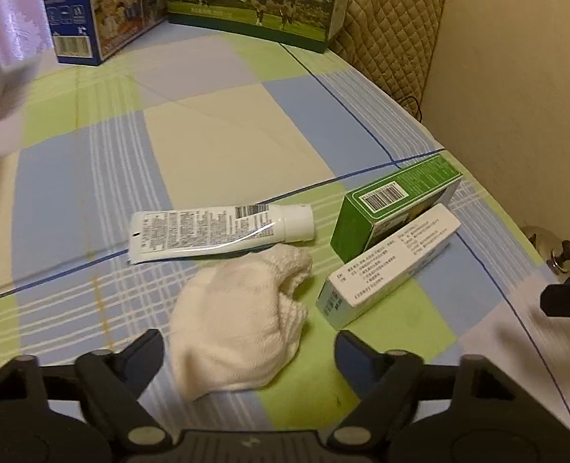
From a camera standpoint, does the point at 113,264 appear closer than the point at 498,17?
Yes

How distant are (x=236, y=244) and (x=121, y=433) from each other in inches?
7.59

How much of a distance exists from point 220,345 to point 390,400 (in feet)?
0.414

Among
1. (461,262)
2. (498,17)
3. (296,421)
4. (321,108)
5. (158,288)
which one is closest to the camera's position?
(296,421)

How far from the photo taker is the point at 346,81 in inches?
16.89

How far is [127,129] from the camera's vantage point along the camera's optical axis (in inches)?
12.77

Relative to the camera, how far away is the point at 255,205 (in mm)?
259

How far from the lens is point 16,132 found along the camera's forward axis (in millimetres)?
307

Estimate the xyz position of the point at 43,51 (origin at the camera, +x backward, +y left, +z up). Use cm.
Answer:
(-43.1, 39.4, 31.5)

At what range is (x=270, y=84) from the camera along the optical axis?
0.399m

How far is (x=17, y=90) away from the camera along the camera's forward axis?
0.358m

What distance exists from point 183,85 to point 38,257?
260 millimetres

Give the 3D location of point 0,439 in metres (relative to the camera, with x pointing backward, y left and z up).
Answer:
(-0.041, 0.053, -0.039)

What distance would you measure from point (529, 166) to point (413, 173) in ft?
2.163

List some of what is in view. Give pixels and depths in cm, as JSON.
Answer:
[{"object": "white cloth", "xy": [240, 314], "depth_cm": 17.8}]

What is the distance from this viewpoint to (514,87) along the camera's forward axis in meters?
0.640

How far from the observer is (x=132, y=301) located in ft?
0.726

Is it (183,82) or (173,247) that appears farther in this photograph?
(183,82)
